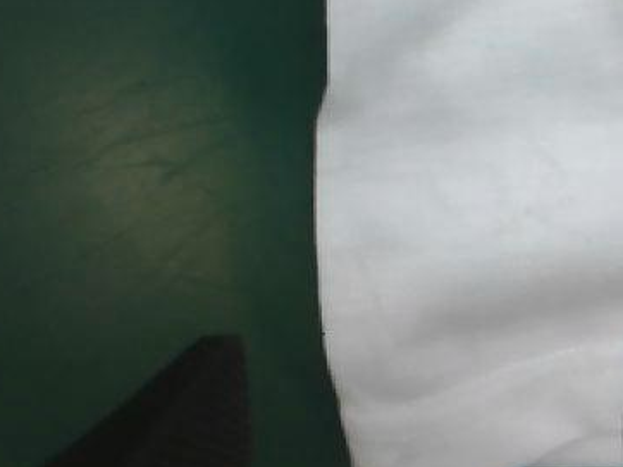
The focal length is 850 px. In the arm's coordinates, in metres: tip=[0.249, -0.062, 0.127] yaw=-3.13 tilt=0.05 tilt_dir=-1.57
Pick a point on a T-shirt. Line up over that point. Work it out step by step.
T-shirt: pixel (582, 231)
Where the gripper would land: (443, 264)
Gap right in the picture ~ 0.027 m
Gap up in the picture ~ 0.006 m
Picture right, in the arm's axes = (cos(yaw), sin(yaw)) = (cos(-3.13), sin(-3.13)) = (-1.000, -0.012)
Picture up, in the arm's axes = (-sin(yaw), cos(yaw)) = (0.012, -1.000)
Move = gap right * picture right + gap up * picture up = 0.027 * (-1.000, -0.012) + 0.006 * (0.012, -1.000) = (-0.027, -0.006) m
Goal = tip + move = (0.249, -0.062) + (-0.027, -0.006) = (0.222, -0.068) m
Distance to move = sqrt((-0.027)**2 + (-0.006)**2) = 0.028 m
Already lined up (within 0.02 m)? 0.028 >= 0.02, so no
